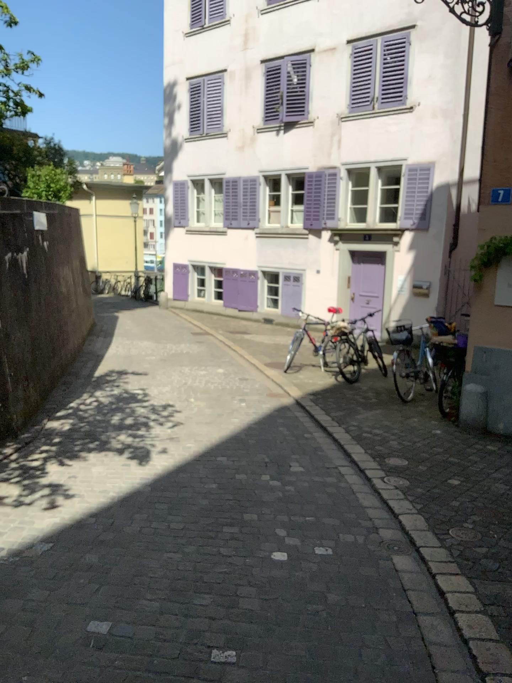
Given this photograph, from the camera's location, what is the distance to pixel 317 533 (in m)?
3.51

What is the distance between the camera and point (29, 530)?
10.9ft

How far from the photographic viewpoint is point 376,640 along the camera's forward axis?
2465 millimetres

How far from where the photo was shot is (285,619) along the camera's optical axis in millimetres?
2572

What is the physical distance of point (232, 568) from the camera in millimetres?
3000

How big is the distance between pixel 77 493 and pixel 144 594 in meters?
1.48

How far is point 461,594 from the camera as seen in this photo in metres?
2.82

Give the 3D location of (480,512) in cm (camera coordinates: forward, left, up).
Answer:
(390, -153, -118)

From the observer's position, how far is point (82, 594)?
2.66m

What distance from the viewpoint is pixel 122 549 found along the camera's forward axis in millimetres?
3139

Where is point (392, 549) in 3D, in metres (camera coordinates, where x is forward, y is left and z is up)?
(3.33, -0.79, -1.23)

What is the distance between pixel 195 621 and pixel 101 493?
1704mm

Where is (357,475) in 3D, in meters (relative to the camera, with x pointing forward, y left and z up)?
(4.64, -0.82, -1.10)

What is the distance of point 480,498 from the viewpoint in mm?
4145
